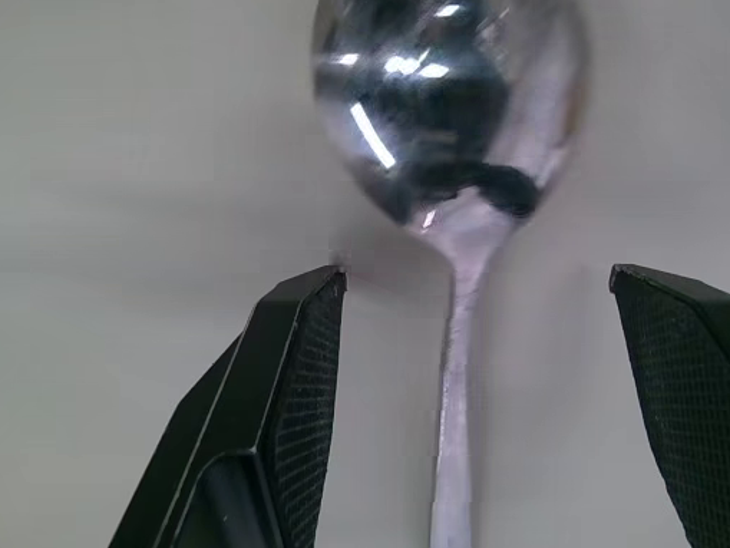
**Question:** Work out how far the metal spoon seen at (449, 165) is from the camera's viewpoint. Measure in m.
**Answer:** 0.086 m

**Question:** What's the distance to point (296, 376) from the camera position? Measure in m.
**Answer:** 0.069 m

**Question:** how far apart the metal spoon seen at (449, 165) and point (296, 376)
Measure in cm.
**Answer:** 4.0 cm

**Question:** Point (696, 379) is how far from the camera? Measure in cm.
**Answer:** 7.1 cm

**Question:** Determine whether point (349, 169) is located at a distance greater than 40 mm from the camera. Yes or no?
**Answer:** yes

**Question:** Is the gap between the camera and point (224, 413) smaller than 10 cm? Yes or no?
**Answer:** yes

